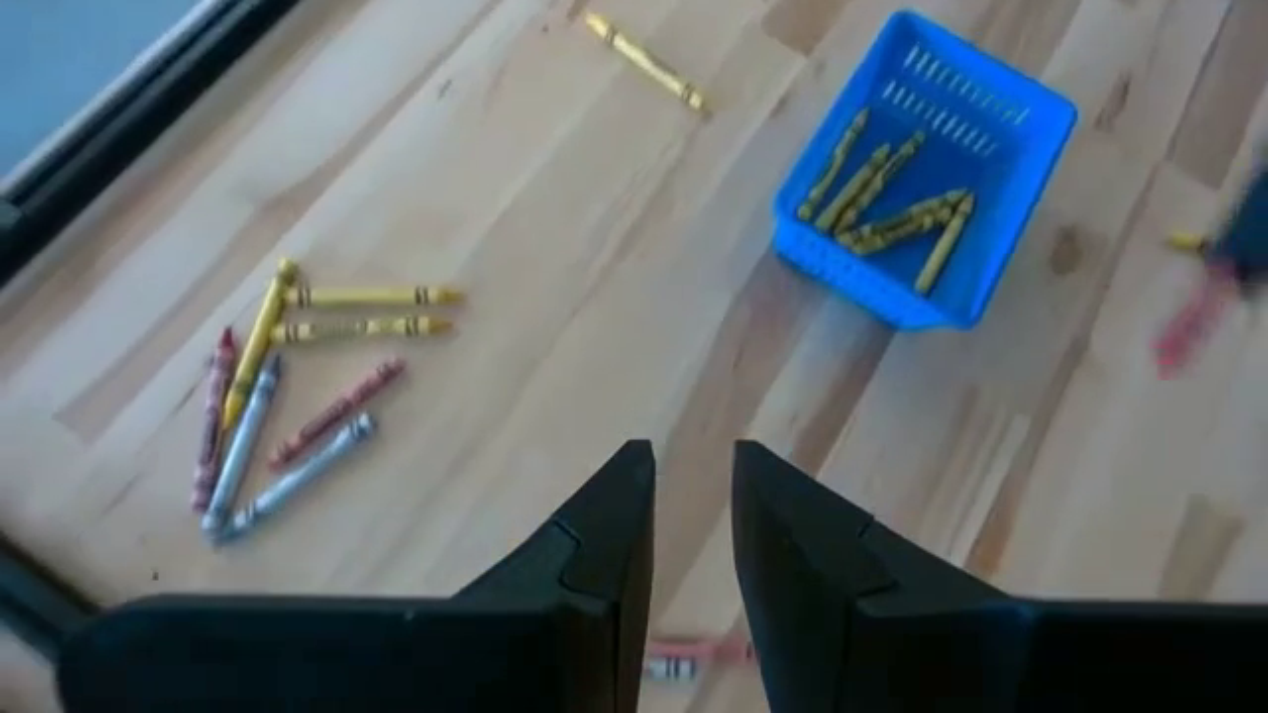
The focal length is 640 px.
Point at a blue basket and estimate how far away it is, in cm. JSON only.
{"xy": [922, 169], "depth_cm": 38.9}
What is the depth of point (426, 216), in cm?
35.9
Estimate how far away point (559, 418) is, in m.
0.336
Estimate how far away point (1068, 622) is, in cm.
3.5
